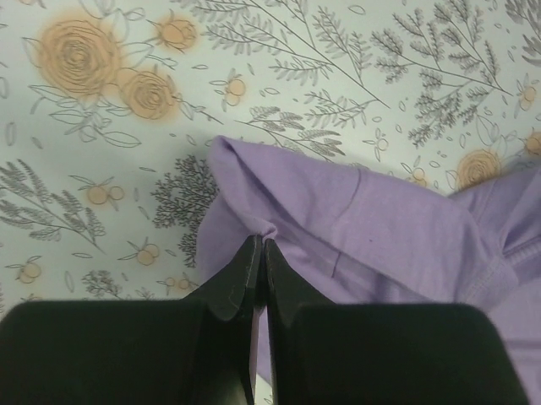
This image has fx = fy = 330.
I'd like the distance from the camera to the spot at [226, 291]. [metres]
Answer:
Approximately 0.086 m.
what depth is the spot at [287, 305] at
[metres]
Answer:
The spot at [287, 305] sits about 0.075 m away.
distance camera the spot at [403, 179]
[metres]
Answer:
It's roughly 0.237 m from the lens.
